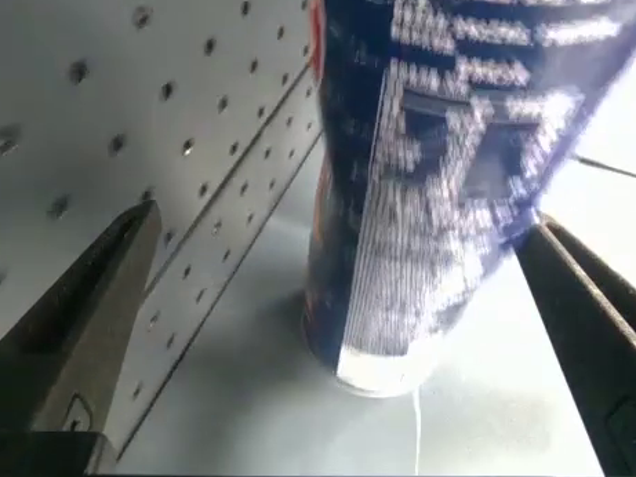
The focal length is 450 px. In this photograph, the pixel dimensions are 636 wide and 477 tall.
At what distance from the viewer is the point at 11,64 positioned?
0.289ft

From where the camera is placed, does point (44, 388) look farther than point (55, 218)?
No

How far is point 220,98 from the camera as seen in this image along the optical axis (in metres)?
0.161

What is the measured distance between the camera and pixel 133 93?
121mm

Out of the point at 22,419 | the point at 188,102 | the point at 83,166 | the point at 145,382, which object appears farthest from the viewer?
the point at 145,382

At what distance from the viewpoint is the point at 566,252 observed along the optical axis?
0.353 feet

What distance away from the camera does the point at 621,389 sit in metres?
0.083

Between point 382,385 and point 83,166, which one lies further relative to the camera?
point 382,385

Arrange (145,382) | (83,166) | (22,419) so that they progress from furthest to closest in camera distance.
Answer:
1. (145,382)
2. (83,166)
3. (22,419)

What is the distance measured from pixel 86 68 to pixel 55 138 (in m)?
0.018

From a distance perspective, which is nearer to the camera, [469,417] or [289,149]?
[469,417]

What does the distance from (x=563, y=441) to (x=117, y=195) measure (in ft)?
0.660

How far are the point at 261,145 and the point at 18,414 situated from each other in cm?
15.7

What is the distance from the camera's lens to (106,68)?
11.0 centimetres

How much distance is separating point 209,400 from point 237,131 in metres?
0.117

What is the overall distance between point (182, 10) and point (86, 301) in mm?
86

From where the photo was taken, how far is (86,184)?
119mm

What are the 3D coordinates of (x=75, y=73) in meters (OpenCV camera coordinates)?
(-0.057, -0.039, 0.103)

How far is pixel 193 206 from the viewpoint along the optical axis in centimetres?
17.3

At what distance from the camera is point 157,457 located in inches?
7.23

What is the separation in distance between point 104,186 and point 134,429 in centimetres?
11.6

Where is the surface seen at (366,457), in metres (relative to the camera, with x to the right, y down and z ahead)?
(0.020, 0.091, 0.187)

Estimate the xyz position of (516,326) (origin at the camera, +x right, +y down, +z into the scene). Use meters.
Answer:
(0.094, 0.042, 0.218)
